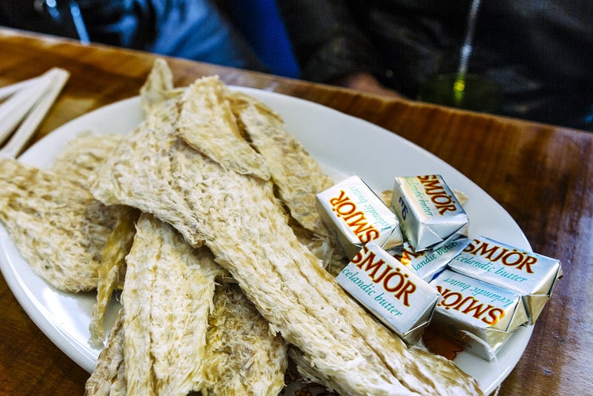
How far off is the butter packet at 511,271 from the dried fish fillet at 286,278 (centimeters)?
9.0 cm
In this picture, how far from the camera is the butter packet at 511,271 (centimeters)?
28.0 cm
farther from camera: the stack of dried fish or the surface at 583,222?
The surface at 583,222
Is the surface at 68,144 farther from the camera than the surface at 188,324?
Yep
Estimate depth: the dried fish fillet at 286,278. Report lengths in centimeters.
28.1 cm
I'd like the distance from the camera to the surface at 203,301. Report lengths in centimeters.
27.6 cm
